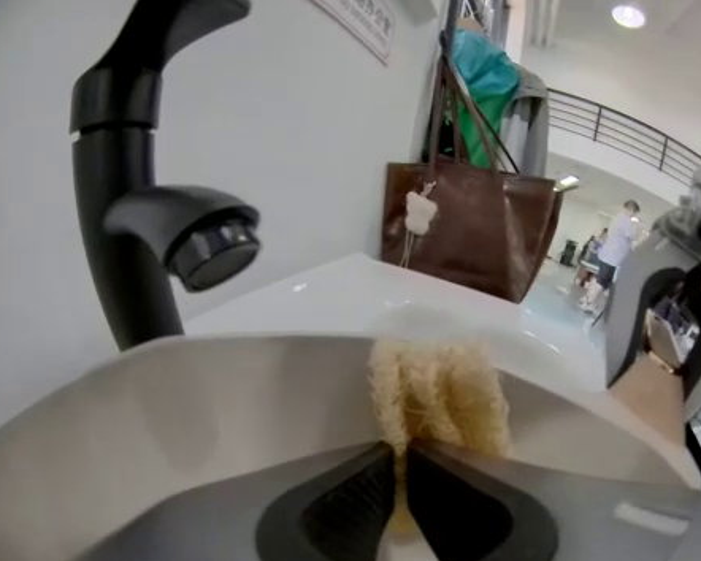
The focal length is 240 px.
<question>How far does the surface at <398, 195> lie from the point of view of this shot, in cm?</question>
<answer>Roughly 49.4 centimetres.</answer>
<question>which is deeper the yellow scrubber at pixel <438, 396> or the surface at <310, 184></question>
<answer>Probably the surface at <310, 184>.</answer>
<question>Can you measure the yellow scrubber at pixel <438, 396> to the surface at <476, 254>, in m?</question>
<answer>It's about 0.406 metres.</answer>
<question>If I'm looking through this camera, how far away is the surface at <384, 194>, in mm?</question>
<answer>The camera is 503 millimetres from the surface at <384, 194>.</answer>
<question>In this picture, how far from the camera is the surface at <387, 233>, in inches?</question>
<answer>About 20.8 inches from the camera.</answer>
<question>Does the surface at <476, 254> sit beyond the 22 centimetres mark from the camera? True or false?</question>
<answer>true</answer>
